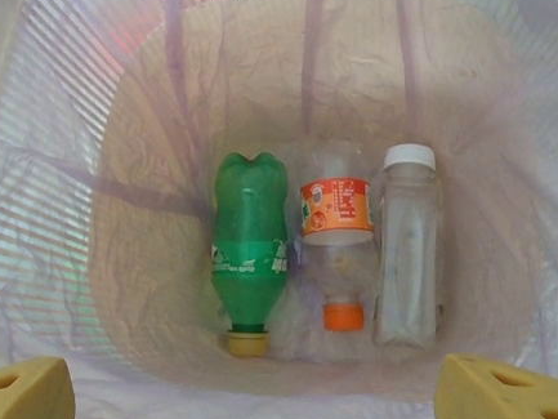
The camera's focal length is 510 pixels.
Measured horizontally, which is nearer the right border of the photo: the green bottle near (250, 243) or the orange-labelled bottle near (336, 226)? Format: JSON Answer: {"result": "the orange-labelled bottle"}
To list the green bottle near (250, 243) ahead of the orange-labelled bottle near (336, 226) when naming things across the image from one edge to the other, which edge, right or left, do you begin at? Format: JSON Answer: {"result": "left"}
